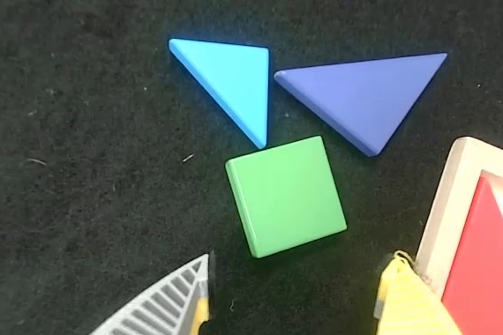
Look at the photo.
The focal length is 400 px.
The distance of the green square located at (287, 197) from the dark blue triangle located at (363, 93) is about five centimetres.
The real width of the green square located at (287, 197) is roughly four centimetres.
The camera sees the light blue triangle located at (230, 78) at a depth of fourteen centimetres.
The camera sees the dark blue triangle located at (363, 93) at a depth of fourteen centimetres.
